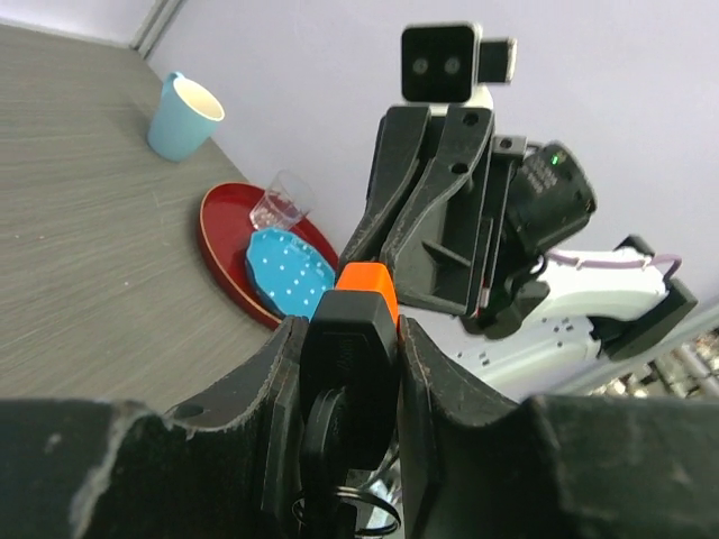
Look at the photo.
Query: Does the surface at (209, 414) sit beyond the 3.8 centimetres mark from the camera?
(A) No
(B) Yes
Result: (B) Yes
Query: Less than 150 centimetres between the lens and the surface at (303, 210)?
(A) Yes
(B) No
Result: (A) Yes
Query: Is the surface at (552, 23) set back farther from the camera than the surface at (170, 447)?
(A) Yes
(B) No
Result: (A) Yes
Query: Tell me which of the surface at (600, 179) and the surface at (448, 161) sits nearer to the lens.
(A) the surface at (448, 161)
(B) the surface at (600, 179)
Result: (A) the surface at (448, 161)
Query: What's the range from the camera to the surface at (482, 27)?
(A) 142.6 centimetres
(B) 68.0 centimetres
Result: (B) 68.0 centimetres
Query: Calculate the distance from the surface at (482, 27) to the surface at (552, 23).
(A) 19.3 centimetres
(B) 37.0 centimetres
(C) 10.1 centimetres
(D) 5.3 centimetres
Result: (C) 10.1 centimetres
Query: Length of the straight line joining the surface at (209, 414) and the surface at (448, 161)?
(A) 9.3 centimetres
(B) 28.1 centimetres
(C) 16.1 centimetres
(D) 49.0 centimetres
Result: (C) 16.1 centimetres
